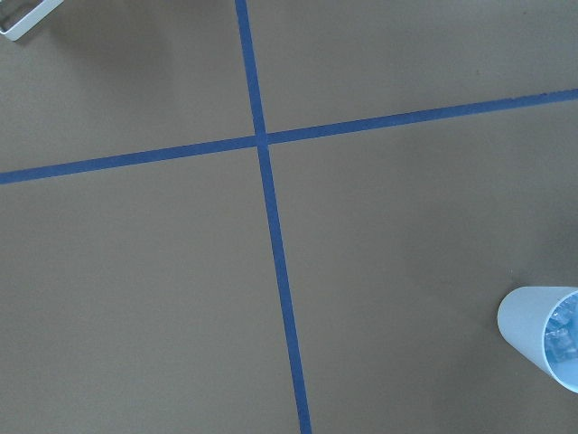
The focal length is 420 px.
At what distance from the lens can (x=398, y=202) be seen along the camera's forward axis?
1.254 ft

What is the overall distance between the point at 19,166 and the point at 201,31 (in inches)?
7.95

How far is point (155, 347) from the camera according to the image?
0.374 m

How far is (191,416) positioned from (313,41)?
35.4 cm

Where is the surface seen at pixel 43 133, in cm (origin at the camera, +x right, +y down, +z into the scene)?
(-21.8, -7.6, 37.2)

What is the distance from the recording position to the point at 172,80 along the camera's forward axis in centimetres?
37.6

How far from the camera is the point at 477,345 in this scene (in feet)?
1.262

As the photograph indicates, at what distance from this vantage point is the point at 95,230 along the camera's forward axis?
1.223ft

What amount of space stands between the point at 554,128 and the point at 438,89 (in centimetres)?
11.4

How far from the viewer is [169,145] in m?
0.376

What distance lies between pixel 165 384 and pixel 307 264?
16.5cm

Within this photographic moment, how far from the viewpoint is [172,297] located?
37.5 cm

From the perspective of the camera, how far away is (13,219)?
1.215 feet

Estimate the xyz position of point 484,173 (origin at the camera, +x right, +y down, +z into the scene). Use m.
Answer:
(0.179, -0.042, 0.385)

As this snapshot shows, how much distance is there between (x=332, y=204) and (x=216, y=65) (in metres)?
0.163

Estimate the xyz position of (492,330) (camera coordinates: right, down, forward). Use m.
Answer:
(0.186, 0.102, 0.385)

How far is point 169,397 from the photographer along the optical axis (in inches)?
14.73

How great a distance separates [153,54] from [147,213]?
142 mm
